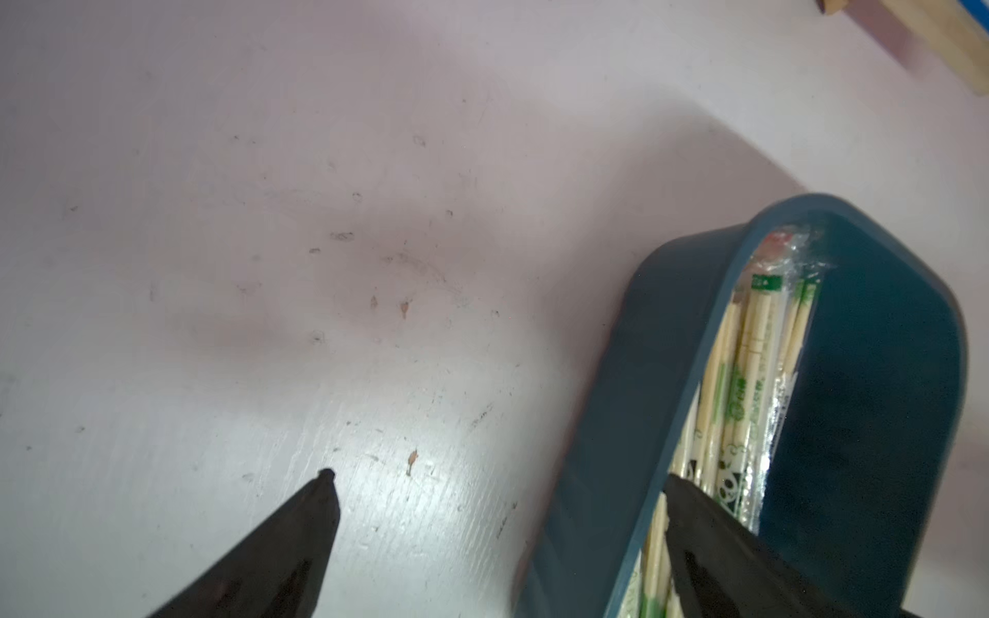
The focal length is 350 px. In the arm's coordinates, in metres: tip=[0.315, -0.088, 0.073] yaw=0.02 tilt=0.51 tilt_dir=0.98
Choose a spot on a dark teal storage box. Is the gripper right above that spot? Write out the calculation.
Dark teal storage box: at (881, 387)
Going straight down, the gripper lands at: (452, 418)
Error right in the image ≈ 0.225 m
Error up in the image ≈ 0.003 m
Image right, in the arm's axes = (cos(yaw), sin(yaw)) = (cos(0.02), sin(0.02)) = (1.000, 0.020)
Image up, in the arm's axes = (-sin(yaw), cos(yaw)) = (-0.020, 1.000)
Move = error right · image right + error up · image up = 0.225 · (1.000, 0.020) + 0.003 · (-0.020, 1.000) = (0.225, 0.008) m
New position = tip + move = (0.315, -0.088) + (0.225, 0.008) = (0.540, -0.080) m
Distance to move = √(0.225² + 0.008²) = 0.225 m
Lined up (within 0.02 m)? 0.225 ≥ 0.02, so no
